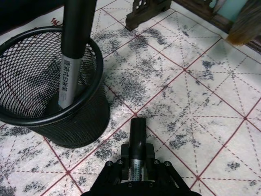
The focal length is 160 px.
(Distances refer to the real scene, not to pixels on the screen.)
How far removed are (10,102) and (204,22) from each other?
31.1cm

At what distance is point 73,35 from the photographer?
11.4 centimetres

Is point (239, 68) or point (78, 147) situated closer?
point (78, 147)

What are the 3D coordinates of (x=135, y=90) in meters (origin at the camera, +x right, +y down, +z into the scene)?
(0.008, -0.010, 0.220)

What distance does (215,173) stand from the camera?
17.4 centimetres

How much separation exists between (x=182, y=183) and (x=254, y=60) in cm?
24.0

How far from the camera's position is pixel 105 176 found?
12.1 cm

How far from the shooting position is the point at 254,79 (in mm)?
231

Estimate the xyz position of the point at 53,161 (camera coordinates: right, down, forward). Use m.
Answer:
(-0.084, 0.070, 0.177)

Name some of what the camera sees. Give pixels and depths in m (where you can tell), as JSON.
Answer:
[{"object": "mesh cup", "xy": [53, 102]}, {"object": "marker", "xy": [138, 130], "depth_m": 0.157}]

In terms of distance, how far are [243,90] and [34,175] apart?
0.283m

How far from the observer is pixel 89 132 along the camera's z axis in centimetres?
16.0

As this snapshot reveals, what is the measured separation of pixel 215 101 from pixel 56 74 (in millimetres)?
215

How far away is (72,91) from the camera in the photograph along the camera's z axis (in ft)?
0.493

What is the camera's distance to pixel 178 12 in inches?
11.75

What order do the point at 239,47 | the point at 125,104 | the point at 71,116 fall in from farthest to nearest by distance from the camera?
the point at 239,47
the point at 125,104
the point at 71,116

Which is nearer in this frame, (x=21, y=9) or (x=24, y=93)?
(x=24, y=93)

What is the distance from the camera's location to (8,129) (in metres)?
0.193
